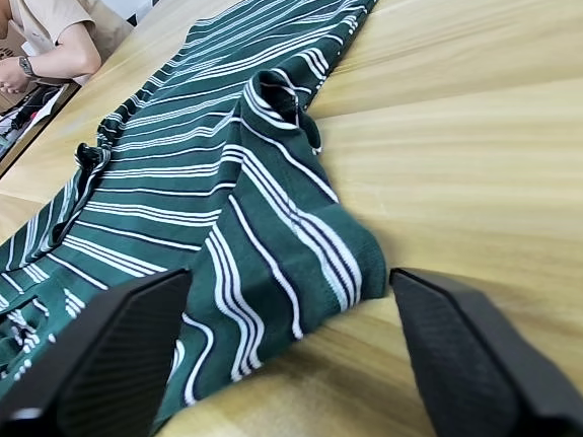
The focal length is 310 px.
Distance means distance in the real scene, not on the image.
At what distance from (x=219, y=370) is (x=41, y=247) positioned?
26.9 cm

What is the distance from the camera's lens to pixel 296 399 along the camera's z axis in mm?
100

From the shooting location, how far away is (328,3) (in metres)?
0.248

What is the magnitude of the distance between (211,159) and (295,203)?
0.097 metres

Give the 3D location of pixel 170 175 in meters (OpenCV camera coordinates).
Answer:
(-0.089, -0.031, 0.230)

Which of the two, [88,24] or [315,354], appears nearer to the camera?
[315,354]

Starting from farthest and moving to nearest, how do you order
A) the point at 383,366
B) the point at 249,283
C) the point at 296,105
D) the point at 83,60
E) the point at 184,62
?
the point at 83,60, the point at 184,62, the point at 296,105, the point at 249,283, the point at 383,366

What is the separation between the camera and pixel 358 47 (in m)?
0.195

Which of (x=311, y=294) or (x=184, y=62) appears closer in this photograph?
(x=311, y=294)

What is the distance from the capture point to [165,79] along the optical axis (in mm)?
383

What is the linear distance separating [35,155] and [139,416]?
74.4cm

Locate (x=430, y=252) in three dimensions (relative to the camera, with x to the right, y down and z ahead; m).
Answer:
(0.047, 0.012, 0.103)

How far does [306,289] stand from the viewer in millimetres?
110

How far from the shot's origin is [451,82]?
0.462 feet

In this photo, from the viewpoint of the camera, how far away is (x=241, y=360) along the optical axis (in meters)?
0.111

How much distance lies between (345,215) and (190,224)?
0.334 ft

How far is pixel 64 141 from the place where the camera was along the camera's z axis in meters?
0.527

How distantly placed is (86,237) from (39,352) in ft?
0.344

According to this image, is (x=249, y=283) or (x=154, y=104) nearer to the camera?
(x=249, y=283)

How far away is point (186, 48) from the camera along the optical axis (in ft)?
1.357

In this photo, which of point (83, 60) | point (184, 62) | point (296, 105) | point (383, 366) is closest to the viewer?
point (383, 366)

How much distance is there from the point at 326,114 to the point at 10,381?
0.793 ft

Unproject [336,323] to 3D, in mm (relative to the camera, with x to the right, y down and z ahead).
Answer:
(16, 38, 108)
